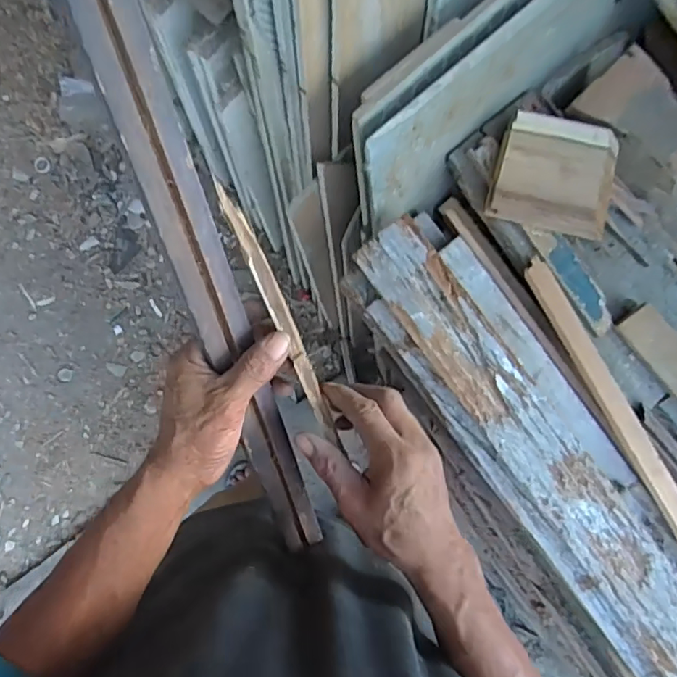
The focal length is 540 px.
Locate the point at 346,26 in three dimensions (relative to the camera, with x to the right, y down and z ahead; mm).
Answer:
(0, -360, 702)

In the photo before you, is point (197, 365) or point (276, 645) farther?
point (197, 365)

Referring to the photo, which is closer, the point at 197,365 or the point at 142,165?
the point at 142,165

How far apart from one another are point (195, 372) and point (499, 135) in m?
0.61

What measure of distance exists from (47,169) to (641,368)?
4.573 feet

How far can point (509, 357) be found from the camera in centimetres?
74.9

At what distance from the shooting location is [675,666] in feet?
2.40

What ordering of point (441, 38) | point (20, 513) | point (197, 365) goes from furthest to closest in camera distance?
point (20, 513) > point (441, 38) > point (197, 365)

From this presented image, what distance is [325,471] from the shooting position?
15.49 inches

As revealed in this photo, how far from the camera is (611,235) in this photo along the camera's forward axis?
0.81 meters

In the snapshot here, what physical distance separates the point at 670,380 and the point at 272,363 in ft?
2.10

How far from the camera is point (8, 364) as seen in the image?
128.5 cm

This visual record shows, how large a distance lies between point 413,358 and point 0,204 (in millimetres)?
1194

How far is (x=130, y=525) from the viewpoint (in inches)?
13.88

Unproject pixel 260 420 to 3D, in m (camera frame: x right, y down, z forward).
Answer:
(-0.065, 0.068, 0.430)

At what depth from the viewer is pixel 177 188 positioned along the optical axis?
1.135 feet

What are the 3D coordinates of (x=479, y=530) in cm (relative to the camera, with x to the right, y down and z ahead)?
(27.4, 39.0, 108.7)

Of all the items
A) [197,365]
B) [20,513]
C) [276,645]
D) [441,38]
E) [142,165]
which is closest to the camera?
[276,645]

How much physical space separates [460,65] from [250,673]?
699 mm

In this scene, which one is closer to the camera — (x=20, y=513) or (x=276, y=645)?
(x=276, y=645)

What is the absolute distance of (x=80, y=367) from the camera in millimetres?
1324

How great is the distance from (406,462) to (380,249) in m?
0.43

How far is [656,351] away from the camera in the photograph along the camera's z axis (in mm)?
793
